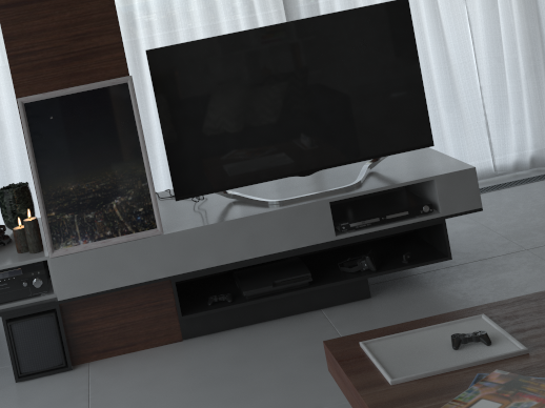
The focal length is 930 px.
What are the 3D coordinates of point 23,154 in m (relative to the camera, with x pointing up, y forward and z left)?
(0.28, 5.39, 1.46)

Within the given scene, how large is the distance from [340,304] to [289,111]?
891 millimetres

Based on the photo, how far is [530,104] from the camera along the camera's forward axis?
233 inches

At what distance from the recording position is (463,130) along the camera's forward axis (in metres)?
5.83

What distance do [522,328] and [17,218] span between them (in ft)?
7.35

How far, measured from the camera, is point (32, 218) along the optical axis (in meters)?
4.10

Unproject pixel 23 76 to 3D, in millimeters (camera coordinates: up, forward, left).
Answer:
(536, 3857, 1058)

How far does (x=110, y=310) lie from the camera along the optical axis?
13.6ft

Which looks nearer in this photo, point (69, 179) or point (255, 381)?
point (255, 381)

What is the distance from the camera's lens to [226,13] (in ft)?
18.0

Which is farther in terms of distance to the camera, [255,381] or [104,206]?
[104,206]

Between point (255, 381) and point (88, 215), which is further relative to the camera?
point (88, 215)

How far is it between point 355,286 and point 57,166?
1.44 meters

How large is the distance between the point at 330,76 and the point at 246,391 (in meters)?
1.47

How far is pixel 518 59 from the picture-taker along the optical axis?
5817 mm

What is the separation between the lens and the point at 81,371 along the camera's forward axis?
161 inches

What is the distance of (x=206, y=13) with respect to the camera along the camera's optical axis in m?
5.41

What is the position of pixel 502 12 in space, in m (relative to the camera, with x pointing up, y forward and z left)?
(1.18, 5.78, -1.41)

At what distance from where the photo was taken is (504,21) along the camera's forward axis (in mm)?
5784

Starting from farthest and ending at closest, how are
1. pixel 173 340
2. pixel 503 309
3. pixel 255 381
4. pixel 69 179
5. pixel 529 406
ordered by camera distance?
pixel 173 340 → pixel 69 179 → pixel 255 381 → pixel 503 309 → pixel 529 406

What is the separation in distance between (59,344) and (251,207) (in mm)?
1031

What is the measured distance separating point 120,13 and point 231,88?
1.50 m

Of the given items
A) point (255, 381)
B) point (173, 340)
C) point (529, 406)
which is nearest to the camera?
point (529, 406)
